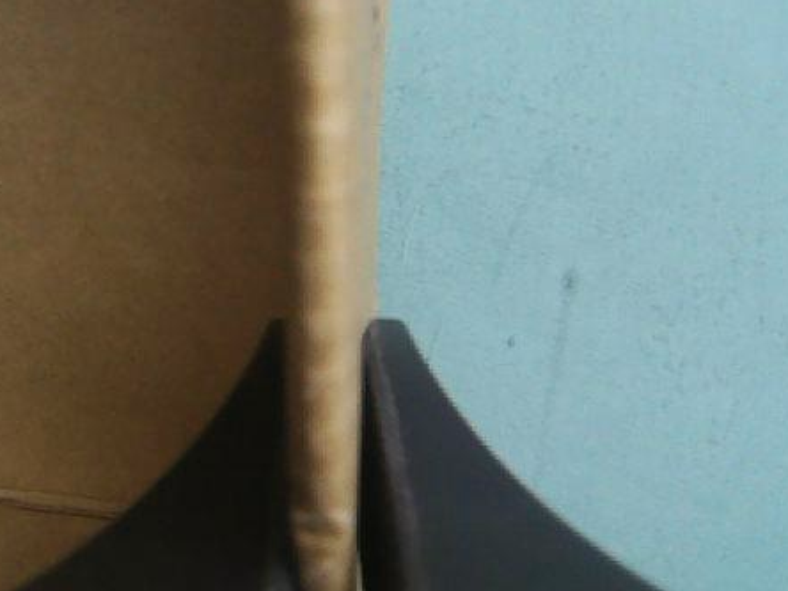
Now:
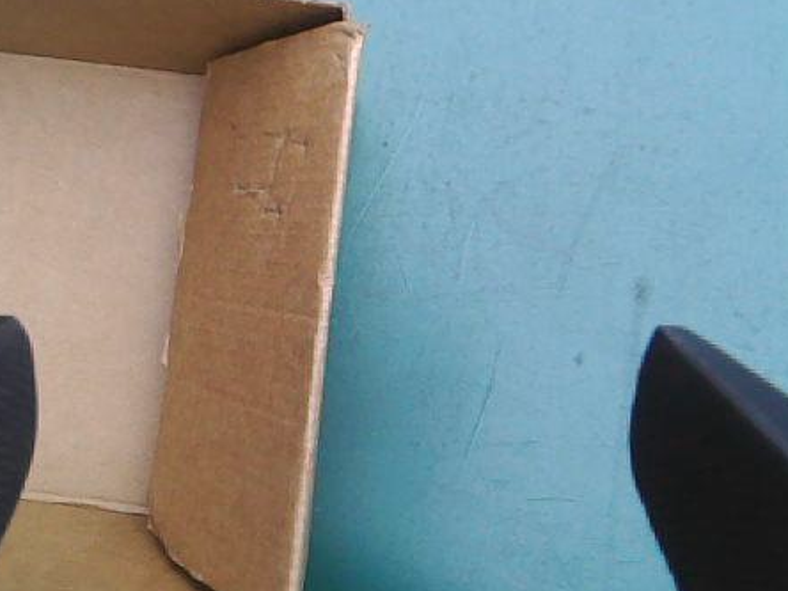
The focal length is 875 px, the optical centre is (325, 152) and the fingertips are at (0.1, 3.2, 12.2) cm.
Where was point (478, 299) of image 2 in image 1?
[420, 279]
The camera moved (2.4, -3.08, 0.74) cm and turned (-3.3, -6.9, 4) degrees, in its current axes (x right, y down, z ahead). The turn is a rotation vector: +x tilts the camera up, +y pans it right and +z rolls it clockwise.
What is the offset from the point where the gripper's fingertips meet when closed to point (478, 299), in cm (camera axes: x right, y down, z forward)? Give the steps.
Same point in image 1: (420, 279)
Lens distortion: small
Without the rotation = (420, 279) rotated by (3.3, 6.9, -4) degrees = (535, 219)
Disparity in y = 219 − 299 = -80 px
Pixels from centre = 219 − 152 = 67 px
Depth = (focal length × move down − pixels from centre × move ahead) / disparity = (875 × (-3.08) − 67 × 0.74) / (-80) = (-2695 − 49.58) / (-80) = -2744.58 / (-80) = 34.3 cm
Right of the camera = (x − centre x) × depth / focal length = (478 − 325) × 34.3 / 875 = 6.0 cm
Down from the camera = (y − centre y) × depth / focal length = (299 − 152) × 34.3 / 875 = 5.8 cm
Offset = (right, down, depth) − fingertips = (6.0, 5.8, 34.3) − (0.1, 3.2, 12.2) = (5.9, 2.6, 22.1) cm
Would the fingertips close on that exact spot? no
